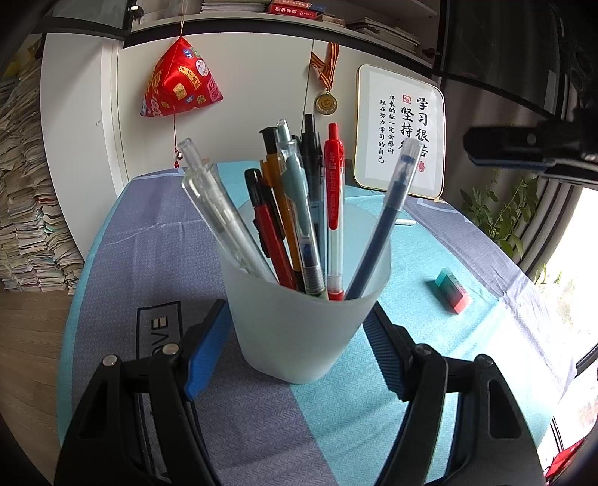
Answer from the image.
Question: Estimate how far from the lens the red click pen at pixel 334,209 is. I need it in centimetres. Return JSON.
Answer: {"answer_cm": 10.4}

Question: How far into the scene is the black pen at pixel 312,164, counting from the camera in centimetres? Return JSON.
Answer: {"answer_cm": 10.2}

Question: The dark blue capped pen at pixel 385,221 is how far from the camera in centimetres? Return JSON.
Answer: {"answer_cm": 9.1}

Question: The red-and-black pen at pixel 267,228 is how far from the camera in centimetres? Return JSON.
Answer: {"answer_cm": 10.2}

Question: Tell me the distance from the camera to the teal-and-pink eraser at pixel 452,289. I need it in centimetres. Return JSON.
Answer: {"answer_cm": 18.9}

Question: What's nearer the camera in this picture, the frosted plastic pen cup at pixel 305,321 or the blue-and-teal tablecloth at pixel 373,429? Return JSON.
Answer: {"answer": "frosted plastic pen cup"}

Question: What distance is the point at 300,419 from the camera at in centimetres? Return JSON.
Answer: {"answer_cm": 10.8}

